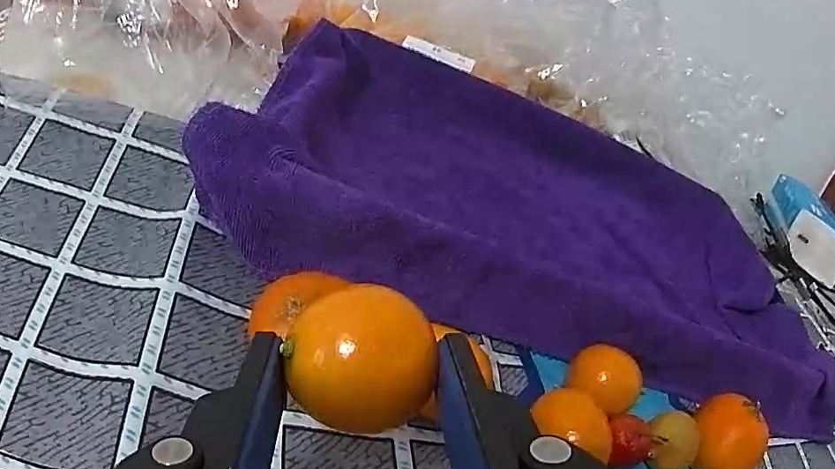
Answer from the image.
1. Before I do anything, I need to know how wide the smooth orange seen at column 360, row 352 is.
31 mm.
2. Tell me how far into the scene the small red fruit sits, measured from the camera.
177 mm.
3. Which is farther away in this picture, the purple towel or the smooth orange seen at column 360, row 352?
The purple towel.
